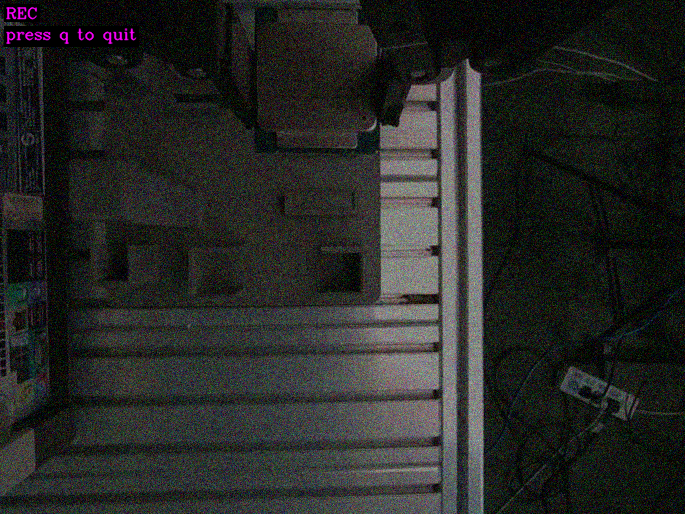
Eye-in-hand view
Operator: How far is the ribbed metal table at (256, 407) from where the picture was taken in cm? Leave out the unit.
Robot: 34.7
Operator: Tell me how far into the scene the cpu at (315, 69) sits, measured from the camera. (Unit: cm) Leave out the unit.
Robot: 14.8
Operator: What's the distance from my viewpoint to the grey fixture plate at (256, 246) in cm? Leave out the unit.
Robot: 33.6
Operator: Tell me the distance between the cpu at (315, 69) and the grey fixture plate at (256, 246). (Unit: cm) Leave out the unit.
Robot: 20.7
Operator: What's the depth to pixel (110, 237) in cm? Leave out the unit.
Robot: 33.3
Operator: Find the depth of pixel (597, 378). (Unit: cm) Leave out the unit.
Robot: 119.3
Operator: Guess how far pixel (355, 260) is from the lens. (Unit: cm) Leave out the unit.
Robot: 34.0
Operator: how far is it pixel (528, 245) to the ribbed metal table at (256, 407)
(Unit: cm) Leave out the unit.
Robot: 106.8
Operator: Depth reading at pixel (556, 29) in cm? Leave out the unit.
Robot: 8.7
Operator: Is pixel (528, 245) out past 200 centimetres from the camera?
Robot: No
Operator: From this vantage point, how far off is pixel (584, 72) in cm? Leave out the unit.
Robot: 121.2
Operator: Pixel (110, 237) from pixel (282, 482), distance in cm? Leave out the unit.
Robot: 24.3
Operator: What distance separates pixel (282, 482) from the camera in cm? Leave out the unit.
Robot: 34.9
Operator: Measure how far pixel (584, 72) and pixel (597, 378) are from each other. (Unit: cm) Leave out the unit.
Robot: 87.9
